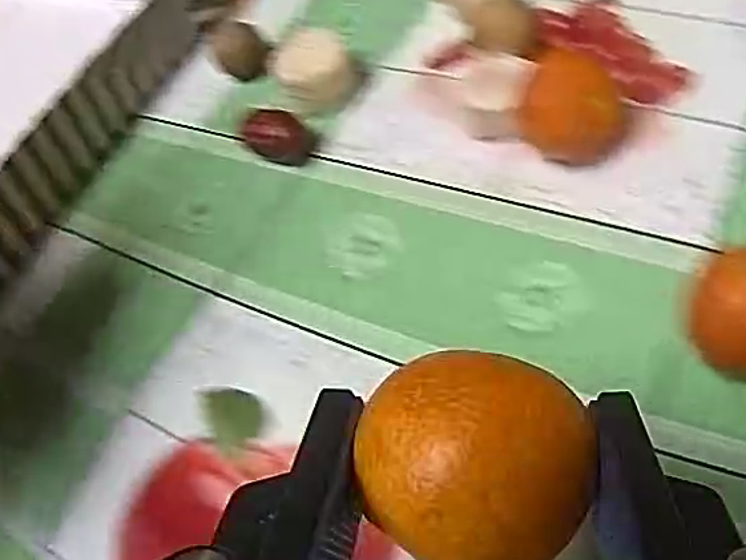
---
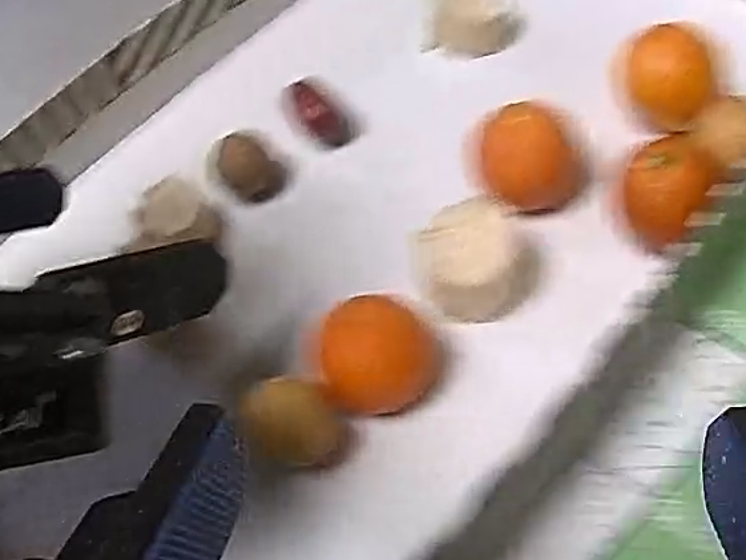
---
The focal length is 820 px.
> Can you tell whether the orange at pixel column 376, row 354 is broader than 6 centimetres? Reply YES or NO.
NO.
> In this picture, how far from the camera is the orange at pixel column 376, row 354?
From the viewpoint of this photo, the orange at pixel column 376, row 354 is 19.4 centimetres away.
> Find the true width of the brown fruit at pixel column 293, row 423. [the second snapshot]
The brown fruit at pixel column 293, row 423 is approximately 2.7 centimetres in width.
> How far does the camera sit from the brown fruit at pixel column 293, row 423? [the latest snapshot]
Along the camera's viewing axis, the brown fruit at pixel column 293, row 423 is 18.8 centimetres out.
